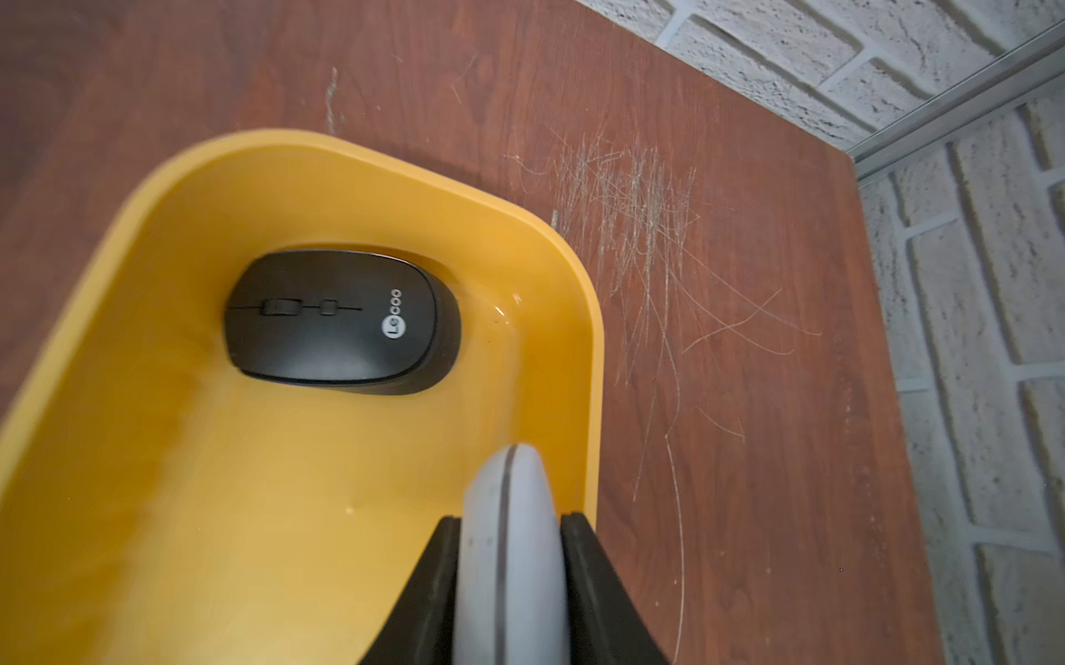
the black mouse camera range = 15.4 cm
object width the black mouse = 5.5 cm
